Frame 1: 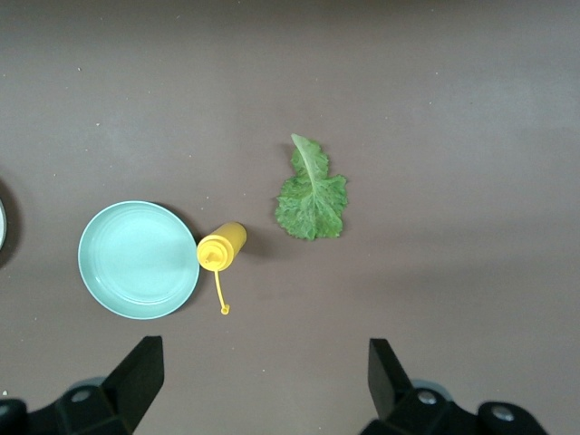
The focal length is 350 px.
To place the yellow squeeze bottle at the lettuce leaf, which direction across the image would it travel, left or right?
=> right
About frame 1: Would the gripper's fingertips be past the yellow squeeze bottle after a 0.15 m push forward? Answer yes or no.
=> no
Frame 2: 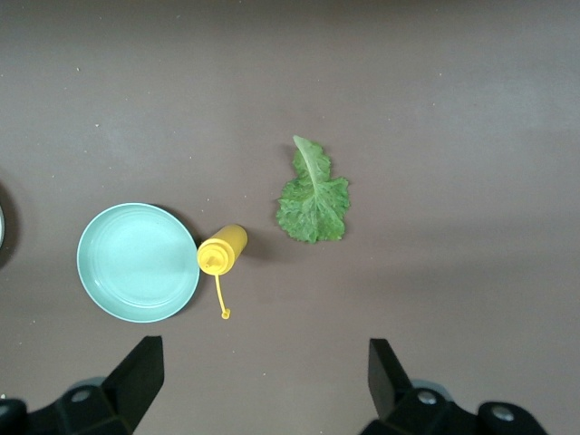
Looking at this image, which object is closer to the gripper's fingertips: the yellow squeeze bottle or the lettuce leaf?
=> the yellow squeeze bottle
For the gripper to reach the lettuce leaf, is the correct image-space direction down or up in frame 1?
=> up
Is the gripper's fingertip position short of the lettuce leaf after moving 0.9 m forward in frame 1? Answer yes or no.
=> no
